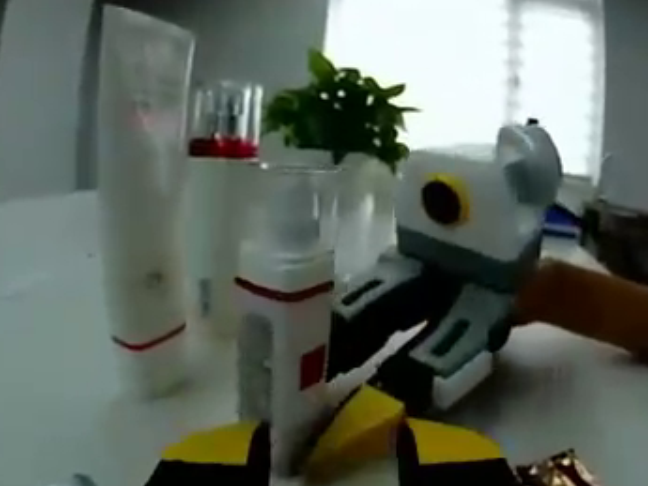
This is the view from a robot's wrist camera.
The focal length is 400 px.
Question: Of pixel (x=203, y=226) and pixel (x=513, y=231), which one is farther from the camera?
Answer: pixel (x=203, y=226)

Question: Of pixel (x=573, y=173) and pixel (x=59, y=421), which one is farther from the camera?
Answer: pixel (x=573, y=173)

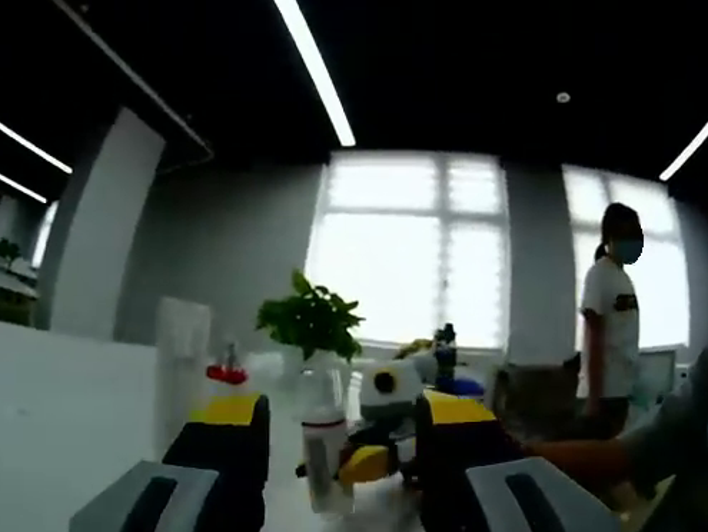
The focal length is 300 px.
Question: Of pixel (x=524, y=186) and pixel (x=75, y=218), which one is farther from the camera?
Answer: pixel (x=524, y=186)

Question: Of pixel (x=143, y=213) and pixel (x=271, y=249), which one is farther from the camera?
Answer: pixel (x=143, y=213)

